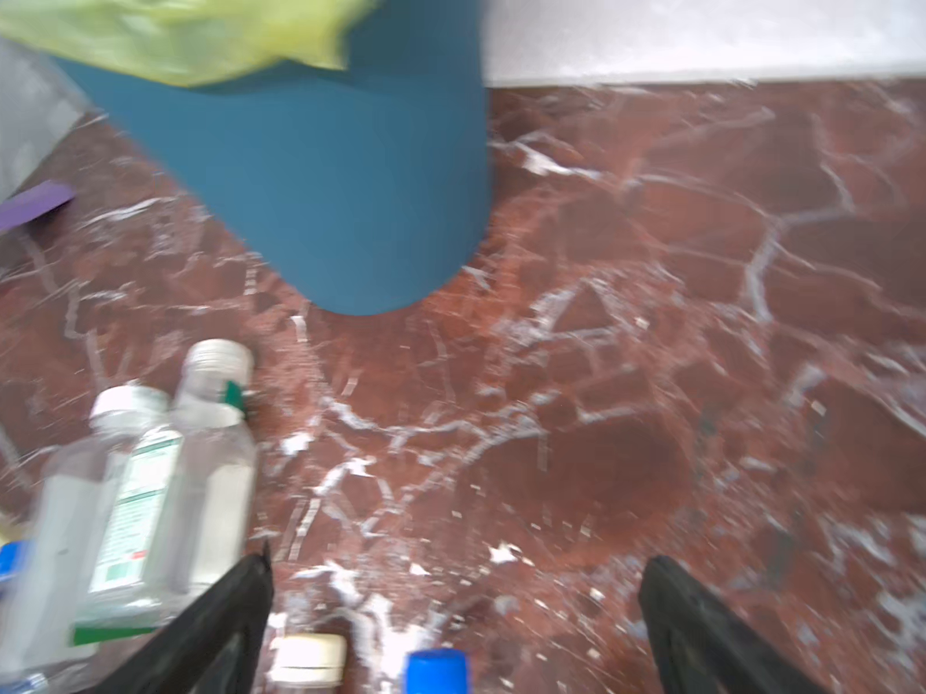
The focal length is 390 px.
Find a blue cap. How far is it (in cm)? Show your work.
Position in the image: (436, 668)
Opposite edges: (406, 671), (467, 671)
Span in pixels = 467 - 406 = 61 px
Real span ~ 2.7 cm
Distance = focal length * real span / span in pixels = 390 * 2.7 / 61 = 17.3 cm
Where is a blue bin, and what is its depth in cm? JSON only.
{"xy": [335, 165], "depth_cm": 19.0}
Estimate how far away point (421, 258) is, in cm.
27.2
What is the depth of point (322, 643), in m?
0.199
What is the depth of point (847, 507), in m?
0.200
